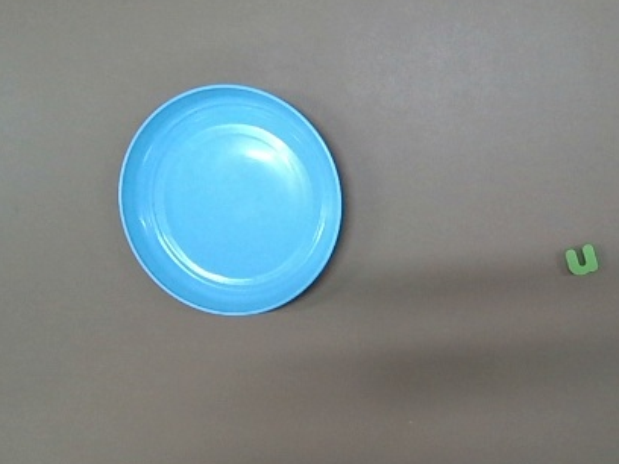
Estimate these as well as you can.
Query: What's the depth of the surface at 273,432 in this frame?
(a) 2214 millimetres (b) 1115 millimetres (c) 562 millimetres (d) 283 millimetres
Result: c
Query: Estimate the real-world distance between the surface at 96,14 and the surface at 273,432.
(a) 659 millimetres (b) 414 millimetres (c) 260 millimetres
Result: b
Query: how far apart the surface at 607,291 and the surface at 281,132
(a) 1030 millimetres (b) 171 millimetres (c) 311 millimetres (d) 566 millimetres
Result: c
